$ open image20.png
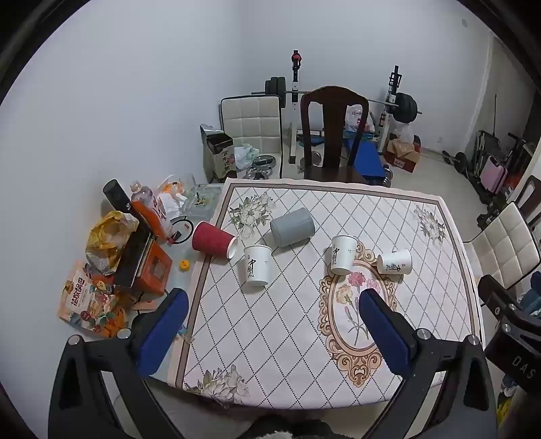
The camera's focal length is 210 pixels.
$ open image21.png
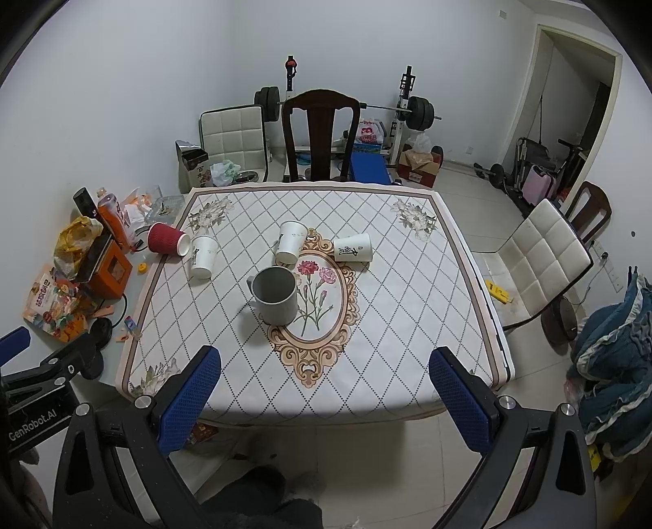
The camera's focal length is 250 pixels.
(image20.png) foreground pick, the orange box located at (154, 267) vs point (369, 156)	The orange box located at (154, 267)
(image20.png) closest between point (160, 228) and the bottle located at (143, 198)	The bottle located at (143, 198)
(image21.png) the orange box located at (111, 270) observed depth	47.9 centimetres
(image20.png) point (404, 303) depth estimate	44.1 centimetres
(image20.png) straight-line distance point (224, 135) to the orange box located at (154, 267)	85.0 centimetres
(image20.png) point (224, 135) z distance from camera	105.0 centimetres
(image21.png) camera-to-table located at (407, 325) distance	51.1 centimetres
